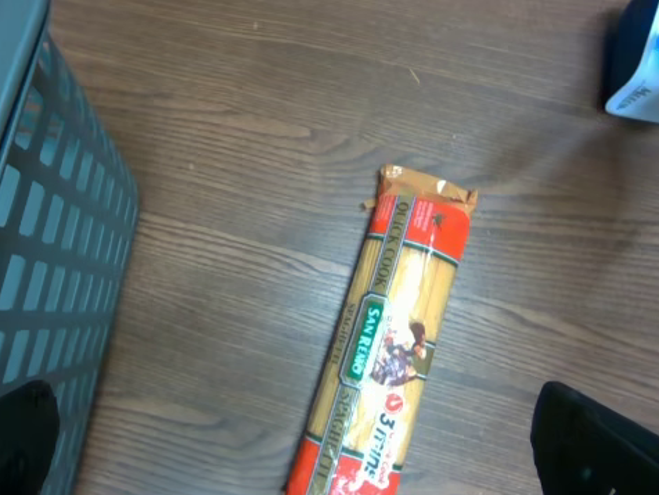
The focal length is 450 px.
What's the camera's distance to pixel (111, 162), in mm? 301
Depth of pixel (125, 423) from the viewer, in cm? 38.4
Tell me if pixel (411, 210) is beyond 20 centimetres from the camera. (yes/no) yes
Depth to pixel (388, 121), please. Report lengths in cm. 45.5
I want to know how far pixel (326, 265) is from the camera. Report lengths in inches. 16.7
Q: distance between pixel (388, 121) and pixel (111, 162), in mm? 269
